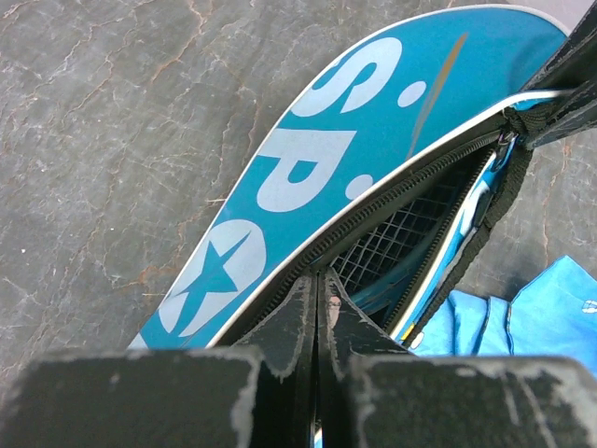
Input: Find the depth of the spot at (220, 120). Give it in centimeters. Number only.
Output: 36.0
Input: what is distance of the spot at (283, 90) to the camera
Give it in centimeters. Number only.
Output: 37.5
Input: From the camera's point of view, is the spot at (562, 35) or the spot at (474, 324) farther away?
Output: spot at (474, 324)
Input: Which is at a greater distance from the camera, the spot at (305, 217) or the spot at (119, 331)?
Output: spot at (119, 331)
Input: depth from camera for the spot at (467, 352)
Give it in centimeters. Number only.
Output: 34.1
